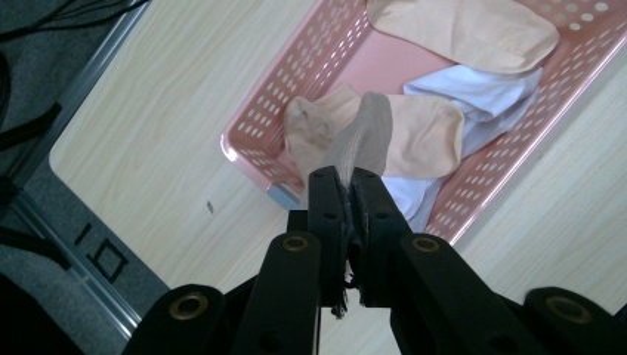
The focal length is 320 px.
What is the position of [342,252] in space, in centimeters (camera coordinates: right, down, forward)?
(0.7, 1.9, 8.3)

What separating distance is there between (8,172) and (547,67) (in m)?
1.602

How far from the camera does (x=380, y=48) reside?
33.8 centimetres

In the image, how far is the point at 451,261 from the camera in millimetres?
67

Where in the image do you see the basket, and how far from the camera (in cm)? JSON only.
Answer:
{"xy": [286, 82], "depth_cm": 30.9}

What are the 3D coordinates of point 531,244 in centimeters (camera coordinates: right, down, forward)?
(21.8, 6.7, 31.8)

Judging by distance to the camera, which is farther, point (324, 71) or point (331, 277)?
point (324, 71)

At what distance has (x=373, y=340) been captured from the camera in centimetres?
34.6

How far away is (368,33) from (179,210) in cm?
29.5

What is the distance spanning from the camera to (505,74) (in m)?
0.303

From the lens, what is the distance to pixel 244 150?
299 millimetres

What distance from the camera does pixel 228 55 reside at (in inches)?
14.52

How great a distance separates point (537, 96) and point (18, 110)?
5.232 ft

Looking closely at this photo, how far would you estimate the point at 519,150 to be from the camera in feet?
0.815

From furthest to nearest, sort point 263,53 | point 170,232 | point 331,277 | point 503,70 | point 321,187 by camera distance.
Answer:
point 170,232 → point 263,53 → point 503,70 → point 321,187 → point 331,277

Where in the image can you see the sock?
(370,129)

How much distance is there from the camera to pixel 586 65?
0.248m

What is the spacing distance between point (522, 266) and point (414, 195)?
0.427 ft

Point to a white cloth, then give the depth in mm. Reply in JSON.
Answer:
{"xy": [490, 92], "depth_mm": 294}

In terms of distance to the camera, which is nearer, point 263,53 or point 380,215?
point 380,215
